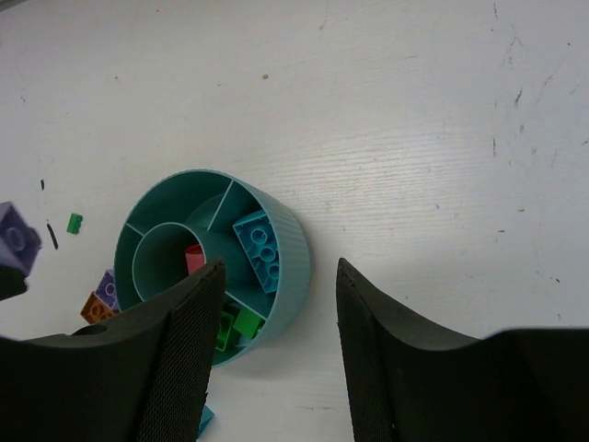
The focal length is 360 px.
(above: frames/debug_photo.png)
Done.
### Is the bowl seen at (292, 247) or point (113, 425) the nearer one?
point (113, 425)

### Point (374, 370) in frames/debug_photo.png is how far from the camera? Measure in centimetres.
7.7

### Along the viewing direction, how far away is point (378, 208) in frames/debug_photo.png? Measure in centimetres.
32.0

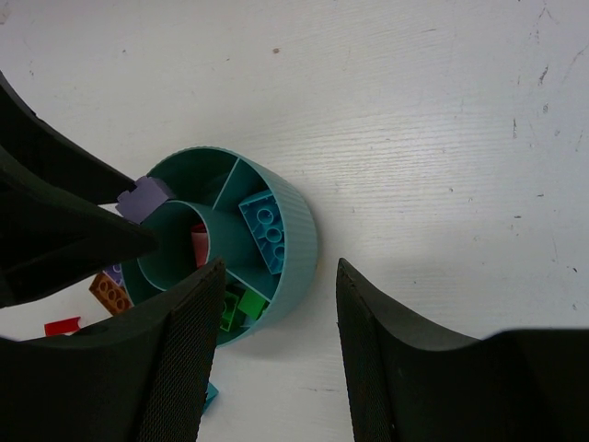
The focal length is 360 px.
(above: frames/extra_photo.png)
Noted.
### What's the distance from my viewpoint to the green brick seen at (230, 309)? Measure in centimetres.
30.7

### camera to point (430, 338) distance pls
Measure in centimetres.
7.1

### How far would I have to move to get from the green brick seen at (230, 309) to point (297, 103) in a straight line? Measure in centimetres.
20.2

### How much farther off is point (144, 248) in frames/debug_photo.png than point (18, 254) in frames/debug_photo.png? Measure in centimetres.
7.2

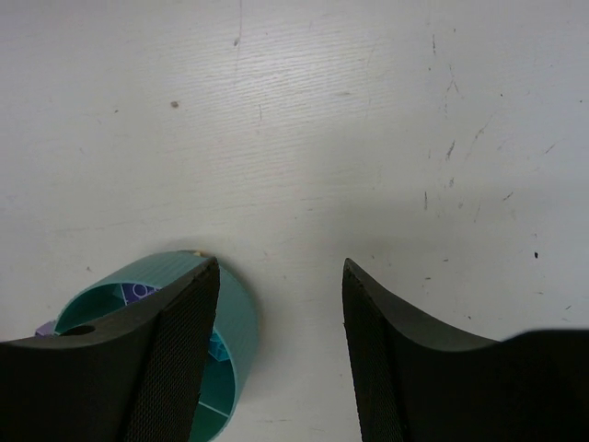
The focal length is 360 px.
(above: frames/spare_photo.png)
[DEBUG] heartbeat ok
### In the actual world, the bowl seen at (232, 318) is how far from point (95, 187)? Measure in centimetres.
18.9

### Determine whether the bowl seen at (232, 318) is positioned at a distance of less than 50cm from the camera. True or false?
true

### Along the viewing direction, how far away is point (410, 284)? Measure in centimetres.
32.1

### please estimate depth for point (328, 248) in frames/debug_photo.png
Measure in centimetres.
33.1

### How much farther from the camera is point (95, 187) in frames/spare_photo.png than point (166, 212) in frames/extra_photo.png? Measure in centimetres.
8.2

